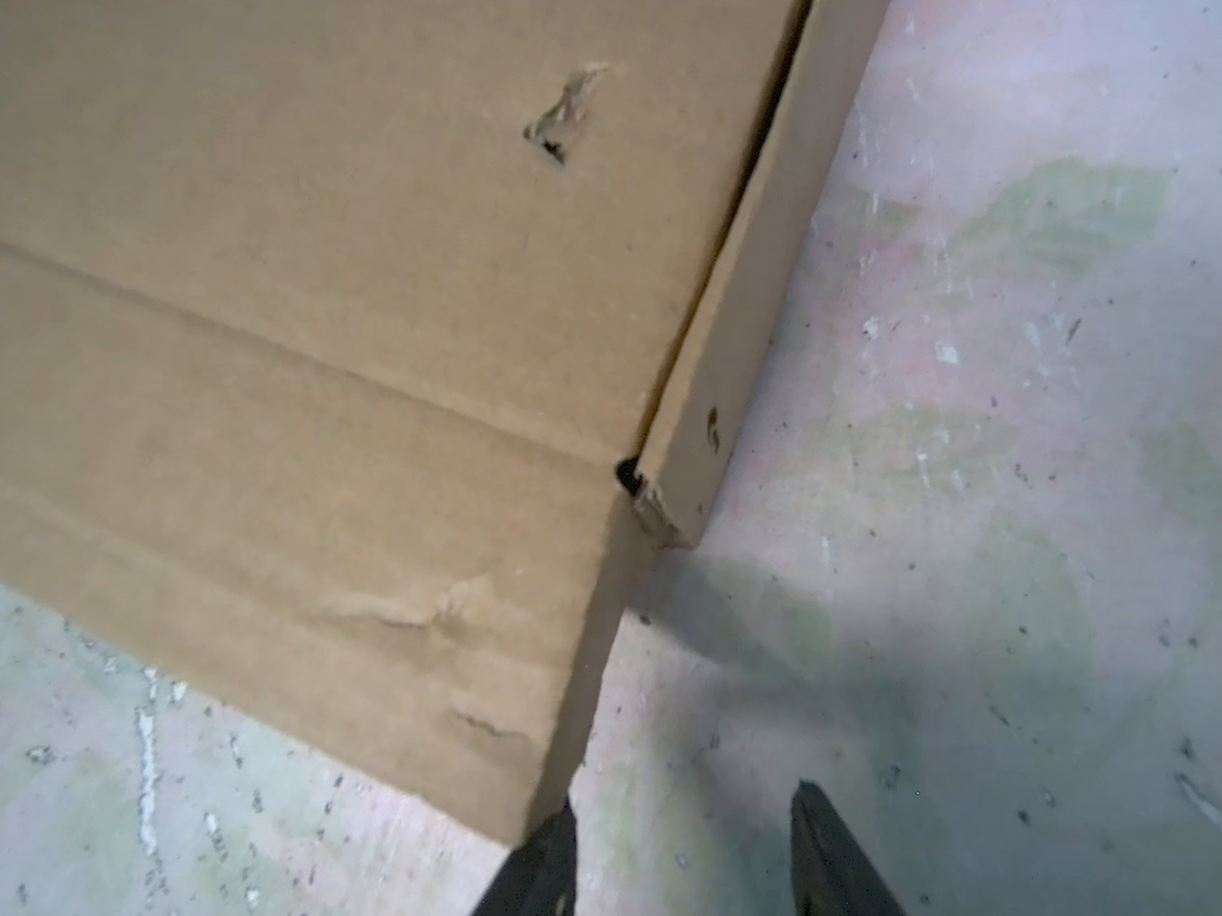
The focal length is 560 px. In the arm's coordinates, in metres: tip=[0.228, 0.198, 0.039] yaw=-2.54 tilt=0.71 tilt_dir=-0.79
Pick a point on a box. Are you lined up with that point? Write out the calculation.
Box: at (330, 270)
Where the gripper would land if it went straight down: (693, 769)
Gap right in the picture ≈ -0.058 m
Gap up in the picture ≈ 0.083 m
Picture right, in the arm's axes = (cos(yaw), sin(yaw)) = (cos(-2.54), sin(-2.54)) = (-0.824, -0.566)
Picture up, in the arm's axes = (-sin(yaw), cos(yaw)) = (0.566, -0.824)
Move = gap right × picture right + gap up × picture up = -0.058 × (-0.824, -0.566) + 0.083 × (0.566, -0.824) = (0.095, -0.036) m
Goal = tip + move = (0.228, 0.198) + (0.095, -0.036) = (0.323, 0.162) m
Length of the move = √(0.095² + (-0.036)²) = 0.102 m
Lined up (within 0.02 m)? 0.102 ≥ 0.02, so no
